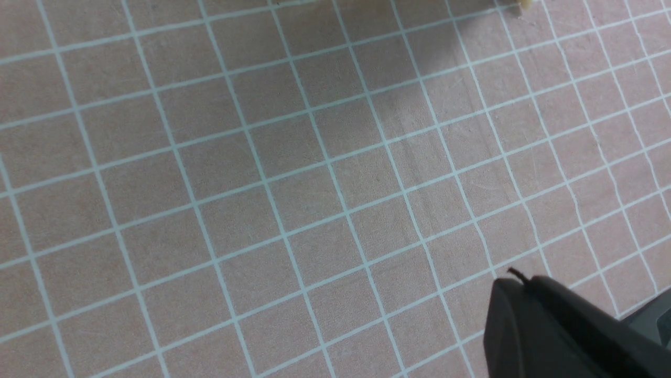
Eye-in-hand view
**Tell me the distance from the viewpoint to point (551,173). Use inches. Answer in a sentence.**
The depth is 16.3 in.

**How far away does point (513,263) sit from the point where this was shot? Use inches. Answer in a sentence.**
I'd say 15.3 in.

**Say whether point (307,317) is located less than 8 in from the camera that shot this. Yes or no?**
No.

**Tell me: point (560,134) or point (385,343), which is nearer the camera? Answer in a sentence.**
Point (385,343) sits closer.

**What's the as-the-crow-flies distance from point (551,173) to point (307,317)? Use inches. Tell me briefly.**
Around 9.7 in.

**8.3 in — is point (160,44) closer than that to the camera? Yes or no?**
No.

